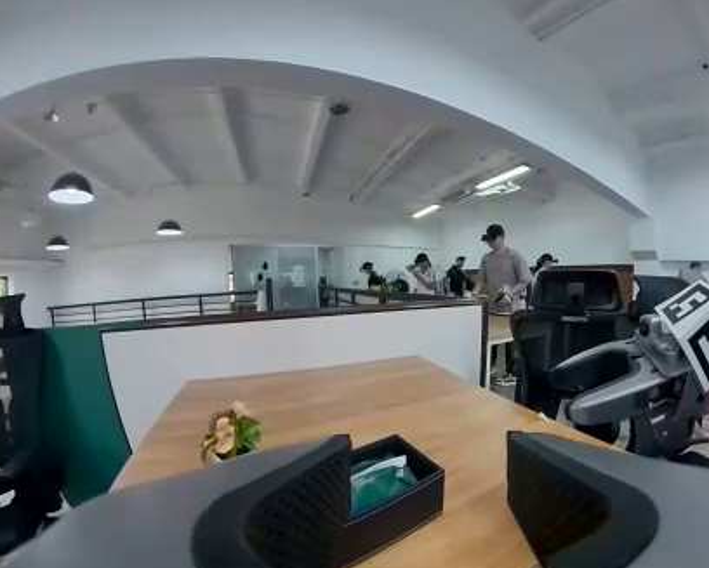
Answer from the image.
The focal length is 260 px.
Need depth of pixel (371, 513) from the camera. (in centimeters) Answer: Around 25.8 centimeters
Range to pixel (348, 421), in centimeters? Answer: Around 66.1 centimeters
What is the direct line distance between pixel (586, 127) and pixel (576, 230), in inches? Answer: Around 89.2 inches
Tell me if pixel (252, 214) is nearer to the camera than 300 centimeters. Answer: No
